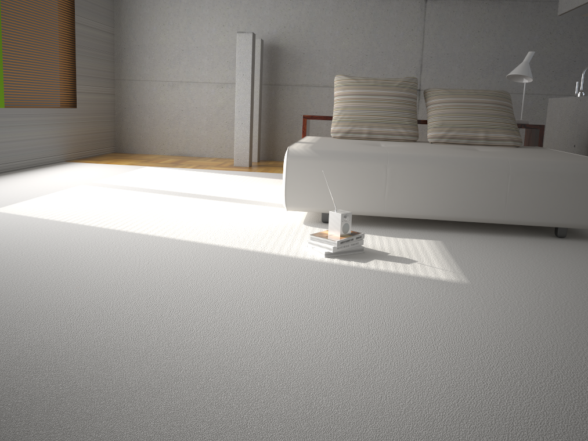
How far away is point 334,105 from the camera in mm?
4740

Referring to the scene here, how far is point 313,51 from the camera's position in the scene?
278 inches

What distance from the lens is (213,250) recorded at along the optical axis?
282 cm

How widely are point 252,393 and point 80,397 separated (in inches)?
18.1

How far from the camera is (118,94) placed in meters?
7.51

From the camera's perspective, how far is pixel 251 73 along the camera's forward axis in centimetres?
630

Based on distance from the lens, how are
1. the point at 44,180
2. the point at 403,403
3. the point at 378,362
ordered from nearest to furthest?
the point at 403,403, the point at 378,362, the point at 44,180

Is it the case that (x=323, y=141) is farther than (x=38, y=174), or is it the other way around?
(x=38, y=174)

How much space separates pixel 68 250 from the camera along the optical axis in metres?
2.71

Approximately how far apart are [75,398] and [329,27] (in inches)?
256

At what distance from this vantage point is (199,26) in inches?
282

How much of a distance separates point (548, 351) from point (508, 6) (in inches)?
245

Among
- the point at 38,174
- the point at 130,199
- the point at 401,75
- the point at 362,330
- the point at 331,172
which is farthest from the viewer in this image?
the point at 401,75

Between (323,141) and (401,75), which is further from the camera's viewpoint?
(401,75)

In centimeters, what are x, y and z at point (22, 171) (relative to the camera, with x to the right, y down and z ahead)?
(-288, -52, 541)

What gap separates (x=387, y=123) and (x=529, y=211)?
1615 mm

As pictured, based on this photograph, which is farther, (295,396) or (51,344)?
(51,344)

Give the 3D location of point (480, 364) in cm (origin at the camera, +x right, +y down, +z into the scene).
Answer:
(60, 46, 169)

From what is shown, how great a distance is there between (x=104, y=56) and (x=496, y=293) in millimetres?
6534

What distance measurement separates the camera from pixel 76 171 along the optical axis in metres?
5.57

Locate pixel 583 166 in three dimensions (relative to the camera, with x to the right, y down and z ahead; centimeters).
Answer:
(184, -34, 324)

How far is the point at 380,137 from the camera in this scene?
179 inches

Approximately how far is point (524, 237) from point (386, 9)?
180 inches
